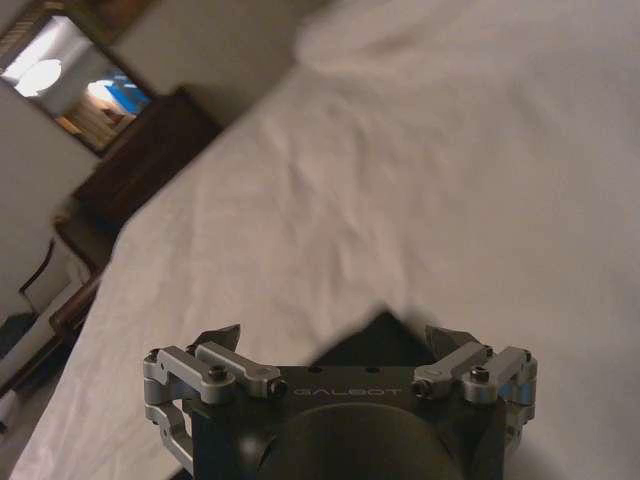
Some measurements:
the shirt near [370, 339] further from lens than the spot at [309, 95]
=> No
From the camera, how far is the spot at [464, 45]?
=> 605 millimeters
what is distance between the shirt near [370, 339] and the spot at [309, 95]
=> 752 millimeters
